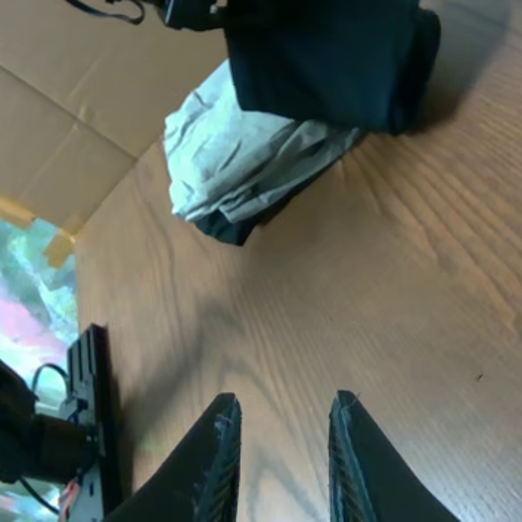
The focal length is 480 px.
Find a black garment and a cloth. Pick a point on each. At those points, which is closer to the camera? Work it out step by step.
Black garment: at (331, 49), depth ≈ 42.0 cm
Cloth: at (242, 155), depth ≈ 51.6 cm
Comparison: 42.0 < 51.6
Answer: black garment
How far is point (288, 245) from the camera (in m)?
0.509
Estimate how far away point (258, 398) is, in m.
0.431
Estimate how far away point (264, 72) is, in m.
0.441
